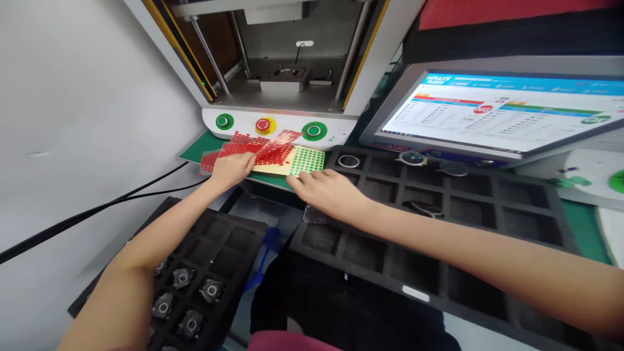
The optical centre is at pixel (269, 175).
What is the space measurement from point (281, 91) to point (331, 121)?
174mm

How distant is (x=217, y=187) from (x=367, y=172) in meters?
0.30

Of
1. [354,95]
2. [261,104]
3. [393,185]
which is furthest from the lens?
[261,104]

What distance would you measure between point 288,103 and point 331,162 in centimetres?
23.9

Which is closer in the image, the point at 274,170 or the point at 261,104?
the point at 274,170

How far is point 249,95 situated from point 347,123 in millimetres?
293

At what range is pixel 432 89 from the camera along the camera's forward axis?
229 mm

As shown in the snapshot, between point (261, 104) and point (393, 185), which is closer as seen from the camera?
point (393, 185)

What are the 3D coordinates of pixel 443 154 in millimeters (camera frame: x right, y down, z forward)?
(360, -58, 322)

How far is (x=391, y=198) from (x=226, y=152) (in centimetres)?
39.6

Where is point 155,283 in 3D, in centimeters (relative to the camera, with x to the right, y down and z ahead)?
(-24.7, 31.1, 34.2)

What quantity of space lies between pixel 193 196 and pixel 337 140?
1.141ft

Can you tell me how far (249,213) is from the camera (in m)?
1.03

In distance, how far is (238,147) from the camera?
1.385 feet

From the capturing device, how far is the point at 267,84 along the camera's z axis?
1.328ft

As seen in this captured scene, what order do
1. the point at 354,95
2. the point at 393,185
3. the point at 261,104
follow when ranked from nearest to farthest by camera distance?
the point at 354,95, the point at 393,185, the point at 261,104

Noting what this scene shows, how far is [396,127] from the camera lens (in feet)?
1.02

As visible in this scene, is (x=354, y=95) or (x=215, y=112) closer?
(x=354, y=95)

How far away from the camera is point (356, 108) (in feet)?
1.02

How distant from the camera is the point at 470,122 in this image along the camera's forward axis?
253 mm

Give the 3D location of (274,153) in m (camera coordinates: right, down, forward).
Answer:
(0.016, -0.074, 0.385)

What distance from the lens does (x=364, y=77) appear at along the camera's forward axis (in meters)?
0.25

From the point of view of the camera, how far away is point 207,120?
17.74 inches
